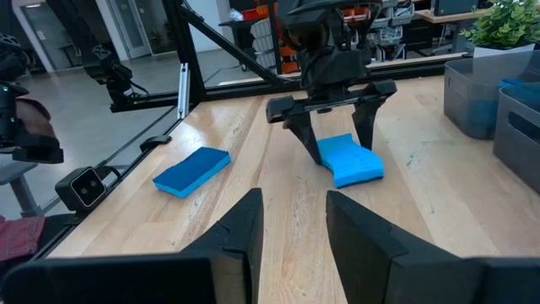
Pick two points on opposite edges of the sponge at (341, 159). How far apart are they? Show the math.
Actual size ~ 7.0 cm
Endpoints: (321, 164), (374, 152)
Apparent size = sqrt((374 - 321)**2 + (164 - 152)**2) = 54 px
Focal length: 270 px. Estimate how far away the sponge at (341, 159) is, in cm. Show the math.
Depth = focal length * actual size / apparent size = 270 * 7.0 / 54 = 35.0 cm
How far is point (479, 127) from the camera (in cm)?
37.4
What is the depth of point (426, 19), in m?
1.969
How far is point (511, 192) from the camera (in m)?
0.289
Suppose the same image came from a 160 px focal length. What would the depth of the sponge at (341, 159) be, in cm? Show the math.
Depth = focal length * actual size / apparent size = 160 * 7.0 / 54 = 20.7 cm
